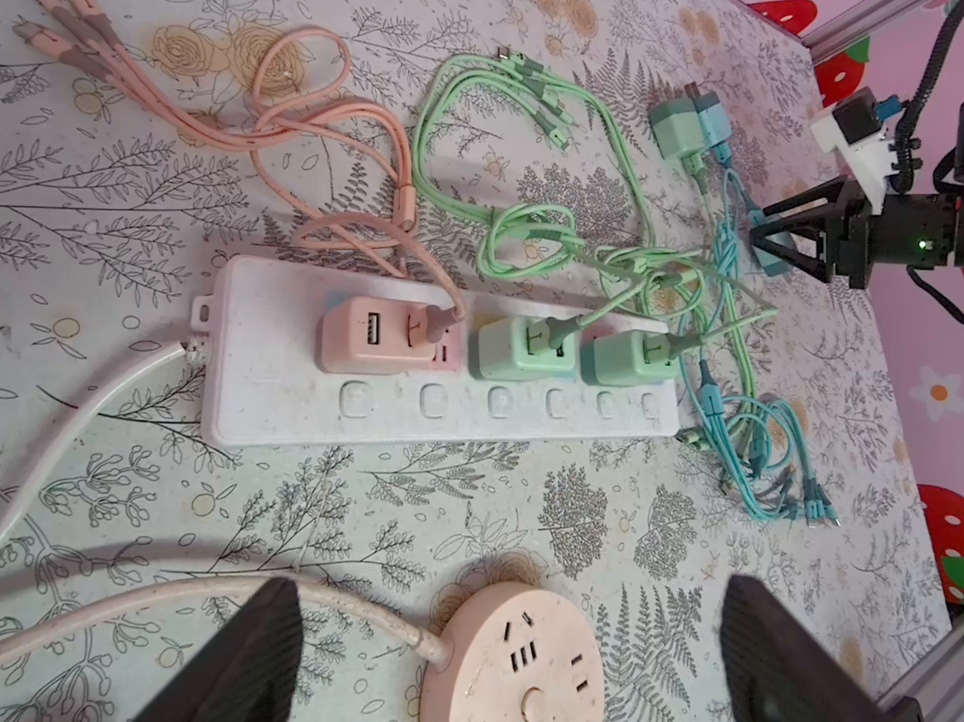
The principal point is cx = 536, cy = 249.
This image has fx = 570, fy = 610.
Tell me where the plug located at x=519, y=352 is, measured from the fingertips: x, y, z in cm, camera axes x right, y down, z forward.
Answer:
(0.3, -1.7, 18.7)
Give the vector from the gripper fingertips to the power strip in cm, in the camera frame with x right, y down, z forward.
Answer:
(-10.4, -0.2, 15.7)
